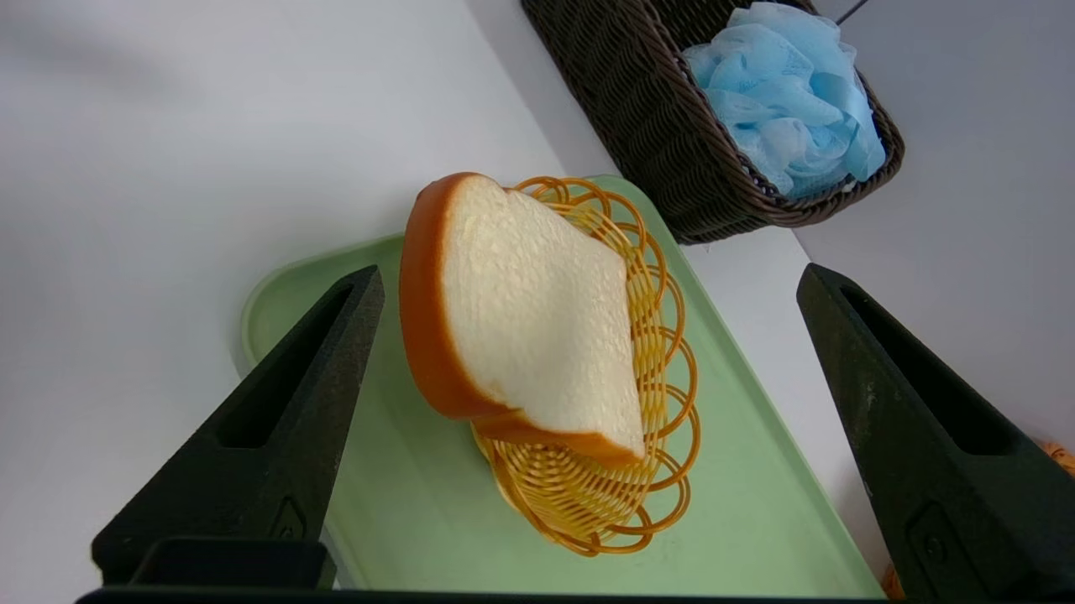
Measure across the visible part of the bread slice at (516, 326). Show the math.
Actual size ~ 10.0 cm
Endpoints: (502, 188), (528, 442)
Size in pixels = sqrt((528 - 502)**2 + (442 - 188)**2) = 255 px
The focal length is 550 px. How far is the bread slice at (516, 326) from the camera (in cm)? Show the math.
Depth = focal length * actual size / size in pixels = 550 * 10.0 / 255 = 21.6 cm
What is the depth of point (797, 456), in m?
0.353
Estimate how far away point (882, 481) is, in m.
0.086
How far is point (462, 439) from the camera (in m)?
0.259
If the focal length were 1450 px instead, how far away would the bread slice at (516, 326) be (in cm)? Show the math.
Depth = focal length * actual size / size in pixels = 1450 * 10.0 / 255 = 56.9 cm
